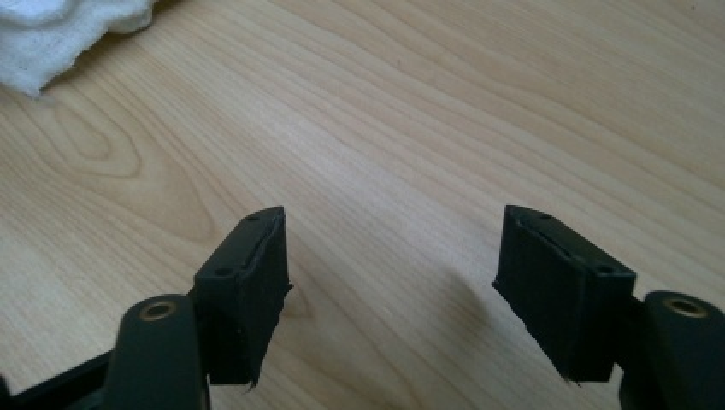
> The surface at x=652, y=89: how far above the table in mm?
0
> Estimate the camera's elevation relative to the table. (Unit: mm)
112
